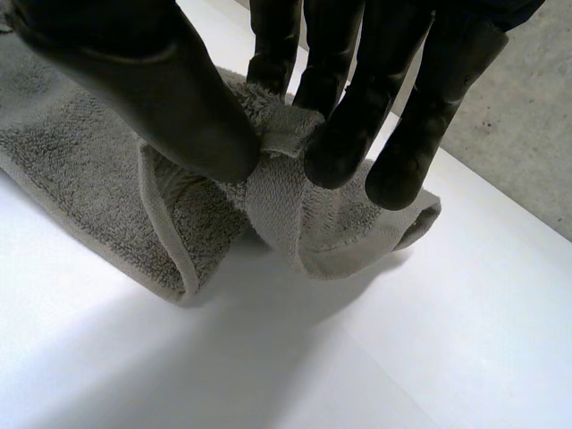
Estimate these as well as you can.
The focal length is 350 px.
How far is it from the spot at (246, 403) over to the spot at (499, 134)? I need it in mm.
Approx. 631 millimeters.

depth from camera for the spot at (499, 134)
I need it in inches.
Approx. 23.7 inches.

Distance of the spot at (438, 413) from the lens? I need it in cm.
Approx. 19.8 centimeters.

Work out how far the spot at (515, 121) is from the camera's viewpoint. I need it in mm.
Approx. 584 millimeters.

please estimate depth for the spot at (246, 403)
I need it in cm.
Approx. 15.7 centimeters.

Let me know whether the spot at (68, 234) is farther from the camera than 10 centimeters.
Yes.

